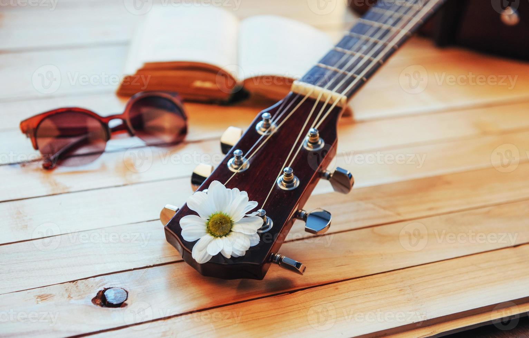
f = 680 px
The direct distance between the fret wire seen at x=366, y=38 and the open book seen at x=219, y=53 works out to 5.7 inches.
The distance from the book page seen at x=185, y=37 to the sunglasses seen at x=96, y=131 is 5.6 inches.
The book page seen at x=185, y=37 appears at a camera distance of 27.0 inches.
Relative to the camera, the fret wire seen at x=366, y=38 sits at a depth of 26.1 inches.
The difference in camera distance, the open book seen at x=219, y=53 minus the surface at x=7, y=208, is 4.4 inches.
